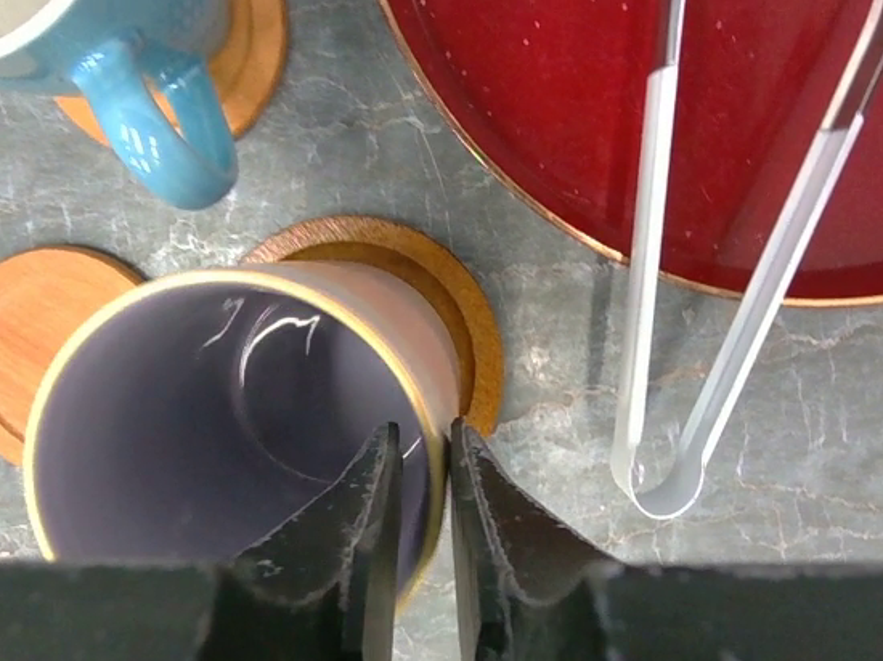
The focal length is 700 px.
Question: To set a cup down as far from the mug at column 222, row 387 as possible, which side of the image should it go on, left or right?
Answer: right

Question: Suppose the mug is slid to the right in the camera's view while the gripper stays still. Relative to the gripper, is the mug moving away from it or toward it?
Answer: toward it

